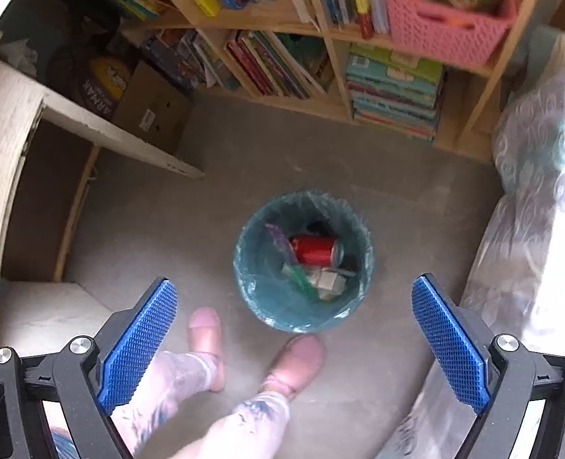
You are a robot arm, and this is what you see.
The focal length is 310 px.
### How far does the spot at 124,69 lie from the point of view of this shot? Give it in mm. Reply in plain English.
The camera is 664mm from the spot at 124,69.

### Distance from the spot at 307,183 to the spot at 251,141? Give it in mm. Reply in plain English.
I get 217mm.

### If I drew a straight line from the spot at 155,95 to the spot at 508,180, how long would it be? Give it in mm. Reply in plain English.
approx 903mm

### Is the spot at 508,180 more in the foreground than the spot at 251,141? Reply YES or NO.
YES

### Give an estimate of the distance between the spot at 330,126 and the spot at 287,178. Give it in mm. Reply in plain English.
I get 190mm.

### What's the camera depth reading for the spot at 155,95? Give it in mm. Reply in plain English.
About 781mm from the camera.

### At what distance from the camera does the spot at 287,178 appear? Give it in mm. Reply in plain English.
It's about 847mm away.

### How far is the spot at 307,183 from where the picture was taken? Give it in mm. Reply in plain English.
I'd say 830mm.

